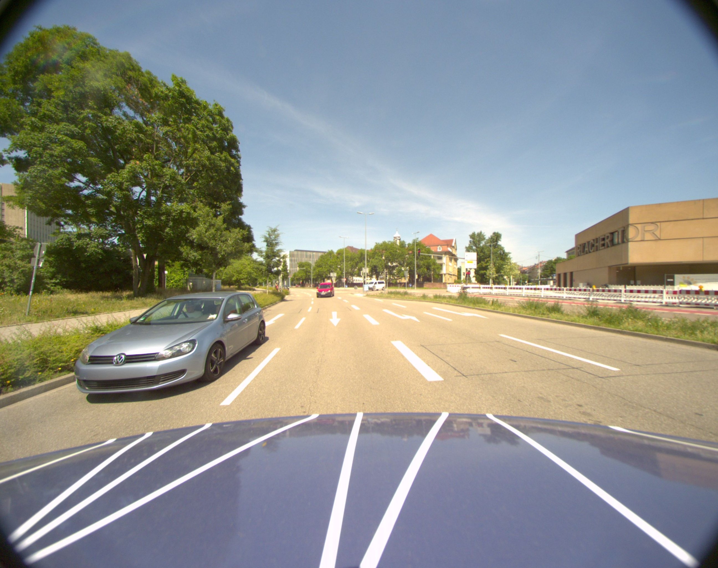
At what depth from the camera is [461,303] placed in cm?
1619

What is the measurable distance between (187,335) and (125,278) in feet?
103

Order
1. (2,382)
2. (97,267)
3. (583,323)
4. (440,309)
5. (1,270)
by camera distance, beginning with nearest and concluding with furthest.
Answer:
(2,382)
(583,323)
(440,309)
(1,270)
(97,267)

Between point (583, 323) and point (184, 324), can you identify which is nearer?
point (184, 324)

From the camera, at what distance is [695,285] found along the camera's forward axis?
1967cm

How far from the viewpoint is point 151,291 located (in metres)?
24.2

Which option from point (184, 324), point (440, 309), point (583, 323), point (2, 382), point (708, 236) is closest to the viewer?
point (2, 382)

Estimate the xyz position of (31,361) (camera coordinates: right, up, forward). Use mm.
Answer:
(-5620, -1280, 4316)

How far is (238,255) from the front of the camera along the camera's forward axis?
1229 centimetres

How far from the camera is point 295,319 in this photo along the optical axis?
1272 centimetres

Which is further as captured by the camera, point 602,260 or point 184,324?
point 602,260

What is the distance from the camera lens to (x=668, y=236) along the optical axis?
19719 millimetres

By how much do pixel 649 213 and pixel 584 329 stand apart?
21.6 m

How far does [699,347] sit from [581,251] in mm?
32686

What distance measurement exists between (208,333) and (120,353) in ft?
3.68

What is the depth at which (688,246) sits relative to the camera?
19255 mm

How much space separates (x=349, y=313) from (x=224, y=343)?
32.7 ft

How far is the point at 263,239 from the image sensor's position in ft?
73.0

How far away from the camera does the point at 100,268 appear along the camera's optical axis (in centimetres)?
2437

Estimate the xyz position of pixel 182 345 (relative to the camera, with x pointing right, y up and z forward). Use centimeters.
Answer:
(-276, -90, 391)

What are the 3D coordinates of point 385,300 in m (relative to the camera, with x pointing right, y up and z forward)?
(2.36, -1.27, 24.04)

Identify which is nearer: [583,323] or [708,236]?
[583,323]

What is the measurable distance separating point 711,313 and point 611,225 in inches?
558
